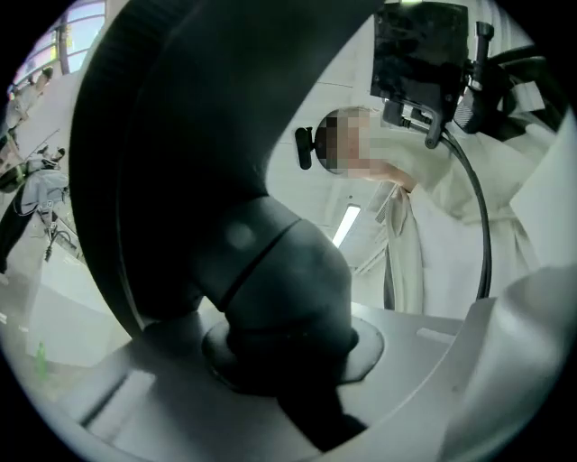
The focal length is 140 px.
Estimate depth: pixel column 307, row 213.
2.38 m

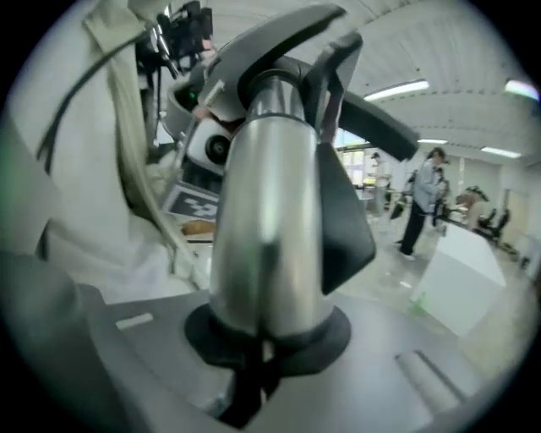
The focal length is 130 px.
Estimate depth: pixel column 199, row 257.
1.55 m

